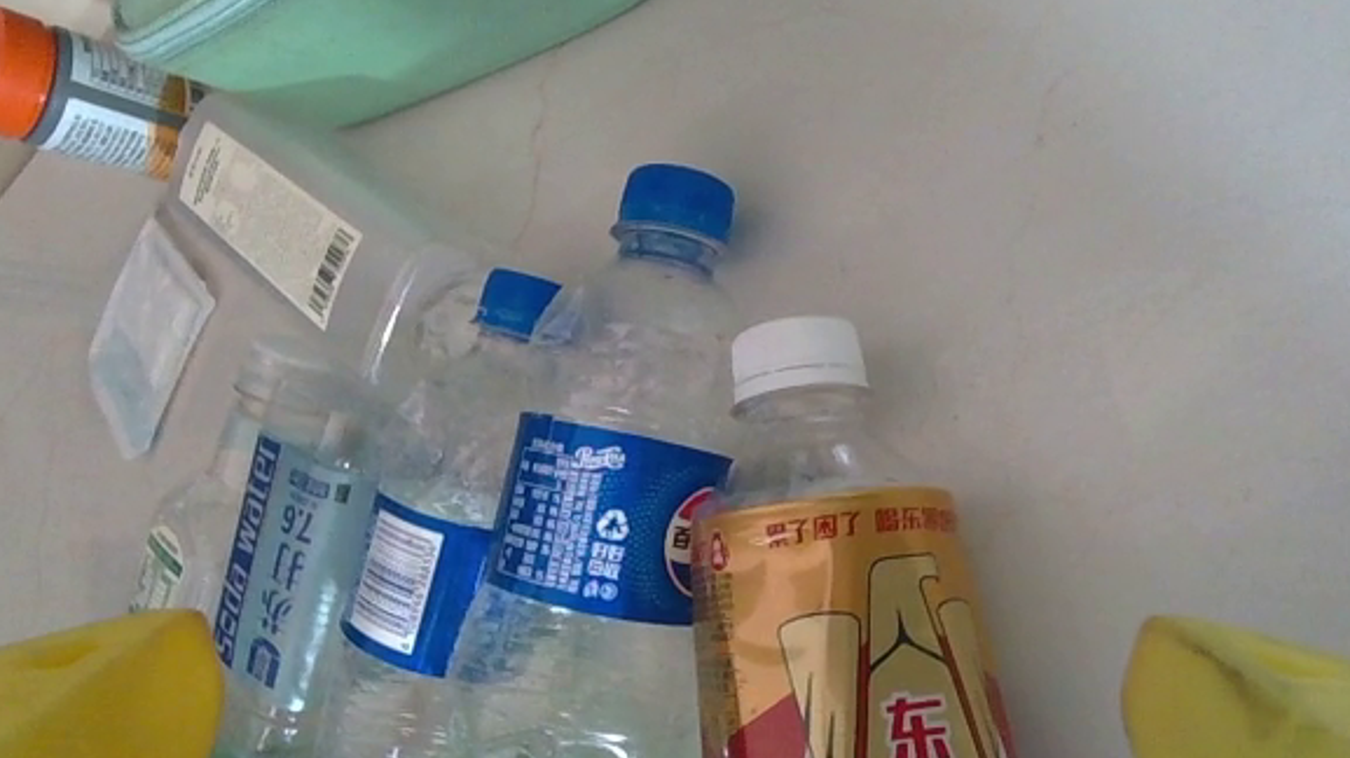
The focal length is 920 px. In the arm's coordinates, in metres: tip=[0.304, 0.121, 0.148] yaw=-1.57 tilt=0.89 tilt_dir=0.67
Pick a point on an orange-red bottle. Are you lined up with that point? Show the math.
Orange-red bottle: at (876, 710)
Spot straight below the gripper: (1048, 583)
Error right in the image ≈ -0.017 m
Error up in the image ≈ -0.019 m
Image right, in the arm's axes = (cos(yaw), sin(yaw)) = (cos(-1.57), sin(-1.57)) = (0.001, -1.000)
Image up, in the arm's axes = (-sin(yaw), cos(yaw)) = (1.000, 0.001)
Move = error right * image right + error up * image up = -0.017 * (0.001, -1.000) + (-0.019) * (1.000, 0.001) = (-0.019, 0.017) m
Target = tip + move = (0.304, 0.121) + (-0.019, 0.017) = (0.285, 0.138) m
Length of the move = sqrt((-0.019)^2 + 0.017^2) = 0.025 m
Lined up (within 0.02 m)? 0.025 >= 0.02, so no
